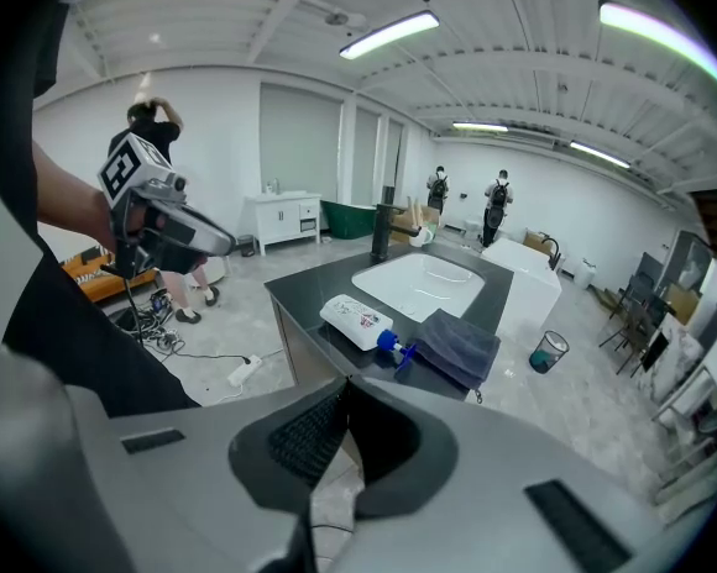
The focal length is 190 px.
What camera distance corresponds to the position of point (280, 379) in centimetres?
93.8

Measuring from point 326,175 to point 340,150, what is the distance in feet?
1.96

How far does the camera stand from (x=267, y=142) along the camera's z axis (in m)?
2.22

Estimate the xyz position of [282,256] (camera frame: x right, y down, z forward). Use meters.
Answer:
(-1.033, -0.411, 2.409)

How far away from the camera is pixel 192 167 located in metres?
1.63

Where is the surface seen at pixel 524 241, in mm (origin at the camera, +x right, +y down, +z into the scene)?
(3887, -1035, 3490)

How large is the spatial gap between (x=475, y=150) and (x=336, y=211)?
408.9 centimetres

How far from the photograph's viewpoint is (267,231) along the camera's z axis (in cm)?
230.0

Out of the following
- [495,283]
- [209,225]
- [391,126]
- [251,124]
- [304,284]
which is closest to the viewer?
[209,225]

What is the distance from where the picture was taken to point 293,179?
9.024 ft

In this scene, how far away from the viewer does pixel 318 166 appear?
115.18 inches

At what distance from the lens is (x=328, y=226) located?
3.32 meters

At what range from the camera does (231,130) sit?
68.63 inches

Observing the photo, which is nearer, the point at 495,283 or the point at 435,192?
the point at 495,283

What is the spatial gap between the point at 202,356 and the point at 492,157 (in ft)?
20.31

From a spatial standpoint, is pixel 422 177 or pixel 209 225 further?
pixel 422 177

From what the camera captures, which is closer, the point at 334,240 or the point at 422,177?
the point at 334,240

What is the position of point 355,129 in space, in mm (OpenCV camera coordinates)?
(-40, -3096, 3018)

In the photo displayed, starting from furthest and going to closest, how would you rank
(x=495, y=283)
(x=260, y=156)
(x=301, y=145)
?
(x=301, y=145)
(x=260, y=156)
(x=495, y=283)

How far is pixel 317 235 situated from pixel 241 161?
1562mm

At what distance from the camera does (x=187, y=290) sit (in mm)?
1526

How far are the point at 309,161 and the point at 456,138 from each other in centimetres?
392.8

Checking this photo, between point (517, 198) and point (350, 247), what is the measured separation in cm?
418.1
